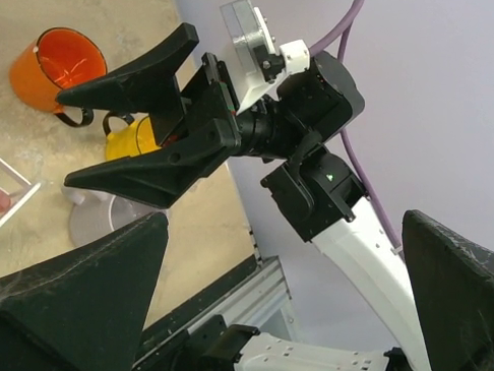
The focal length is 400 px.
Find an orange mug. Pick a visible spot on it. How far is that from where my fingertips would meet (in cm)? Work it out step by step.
Where the fingertips would meet: pixel (284, 219), depth ≈ 14.8 cm
Orange mug: pixel (62, 60), depth ≈ 52.9 cm
Forward = object depth - fingertip depth = 52.9 - 14.8 = 38.1 cm
Right of the fingertips ≈ -32.1 cm
Down from the fingertips ≈ -15.0 cm
Distance = √(forward² + right² + down²) = √(38.1² + (-32.1)² + (-15.0)²) = 52.0 cm
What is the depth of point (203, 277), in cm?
69.3
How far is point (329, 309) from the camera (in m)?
0.819
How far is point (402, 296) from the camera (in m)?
0.374
